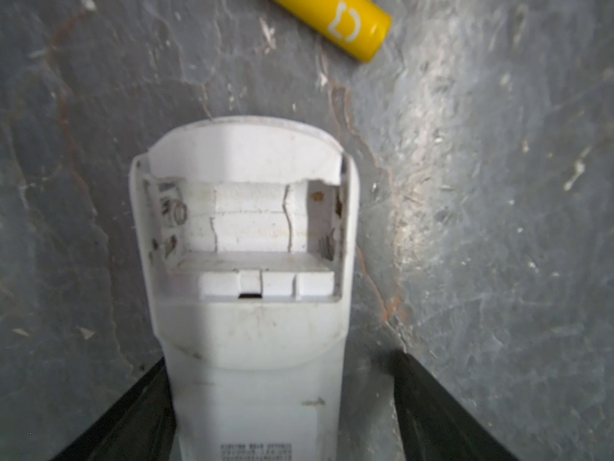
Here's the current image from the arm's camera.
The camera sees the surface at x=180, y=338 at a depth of 6.9 cm.
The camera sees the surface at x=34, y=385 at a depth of 9.5 cm.
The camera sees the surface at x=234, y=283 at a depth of 6.8 cm.
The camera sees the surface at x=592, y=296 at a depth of 9.7 cm.
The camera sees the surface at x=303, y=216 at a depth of 7.3 cm.
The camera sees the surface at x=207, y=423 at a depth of 8.1 cm.
